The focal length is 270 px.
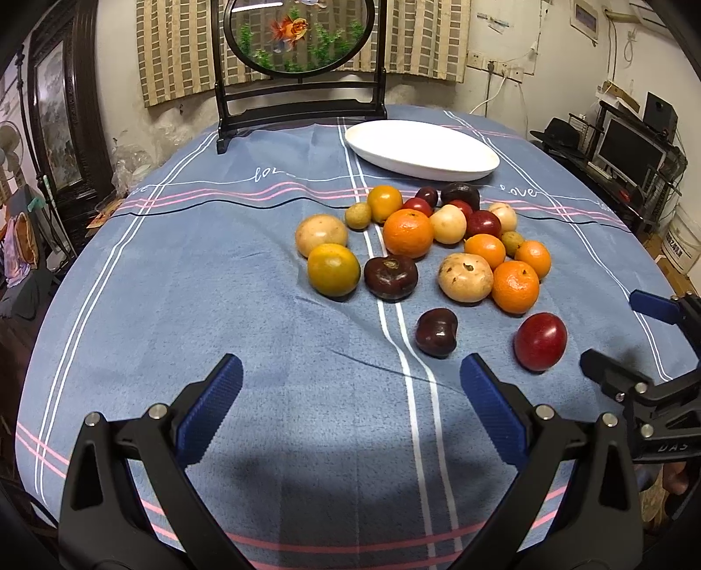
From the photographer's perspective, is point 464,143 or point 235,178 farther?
point 464,143

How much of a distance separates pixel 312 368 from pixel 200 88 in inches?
50.13

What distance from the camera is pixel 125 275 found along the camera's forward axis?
213 millimetres

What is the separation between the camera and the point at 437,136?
45.3 centimetres

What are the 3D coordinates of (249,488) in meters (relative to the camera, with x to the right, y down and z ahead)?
(-0.055, 0.115, 0.106)

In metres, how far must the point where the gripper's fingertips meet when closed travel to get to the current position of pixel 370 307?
0.076

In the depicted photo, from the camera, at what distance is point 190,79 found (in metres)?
0.763

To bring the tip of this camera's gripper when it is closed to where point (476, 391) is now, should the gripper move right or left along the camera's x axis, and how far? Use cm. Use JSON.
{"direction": "right", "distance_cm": 5.0}

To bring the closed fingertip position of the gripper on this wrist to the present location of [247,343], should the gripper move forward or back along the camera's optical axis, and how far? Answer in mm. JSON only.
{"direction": "forward", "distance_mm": 43}

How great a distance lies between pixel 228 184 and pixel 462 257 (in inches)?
12.34

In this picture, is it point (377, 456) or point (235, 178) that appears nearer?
point (377, 456)

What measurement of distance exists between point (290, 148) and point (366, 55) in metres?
0.788

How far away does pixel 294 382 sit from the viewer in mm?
153

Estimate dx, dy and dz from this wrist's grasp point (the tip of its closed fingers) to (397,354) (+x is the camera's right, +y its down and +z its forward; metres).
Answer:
(0.028, 0.011, 0.025)

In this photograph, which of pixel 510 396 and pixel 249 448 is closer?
pixel 510 396

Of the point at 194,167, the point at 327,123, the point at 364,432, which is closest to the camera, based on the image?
the point at 364,432

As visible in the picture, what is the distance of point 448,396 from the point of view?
0.448ft

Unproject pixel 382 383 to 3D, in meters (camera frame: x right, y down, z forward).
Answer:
(0.019, 0.062, 0.149)

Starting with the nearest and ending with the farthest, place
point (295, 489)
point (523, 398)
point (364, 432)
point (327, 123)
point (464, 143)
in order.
point (523, 398) → point (295, 489) → point (364, 432) → point (464, 143) → point (327, 123)

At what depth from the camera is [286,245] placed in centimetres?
24.4

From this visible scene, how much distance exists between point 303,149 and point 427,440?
1.413ft

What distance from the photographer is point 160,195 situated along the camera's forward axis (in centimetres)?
30.9

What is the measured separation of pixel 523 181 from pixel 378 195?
29.6 cm

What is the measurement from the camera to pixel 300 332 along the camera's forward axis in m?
0.179

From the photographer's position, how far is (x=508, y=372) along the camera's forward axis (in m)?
0.157

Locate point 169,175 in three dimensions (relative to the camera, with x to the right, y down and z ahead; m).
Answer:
(-0.302, -0.171, 0.352)

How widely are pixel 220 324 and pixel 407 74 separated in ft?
4.077
